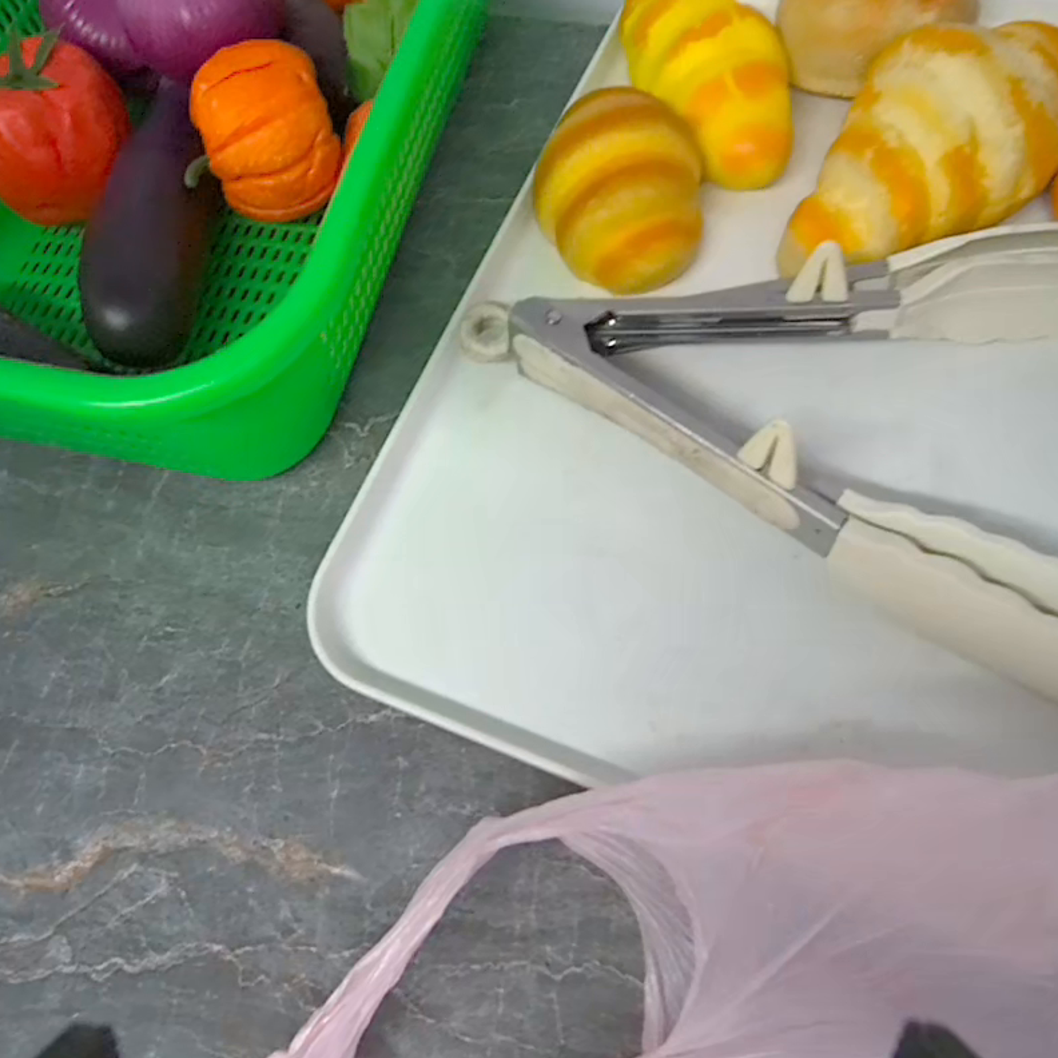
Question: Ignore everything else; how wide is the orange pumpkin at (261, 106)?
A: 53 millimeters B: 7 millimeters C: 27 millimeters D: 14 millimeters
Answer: A: 53 millimeters

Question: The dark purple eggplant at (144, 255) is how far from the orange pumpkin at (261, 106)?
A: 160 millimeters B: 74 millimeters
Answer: B: 74 millimeters

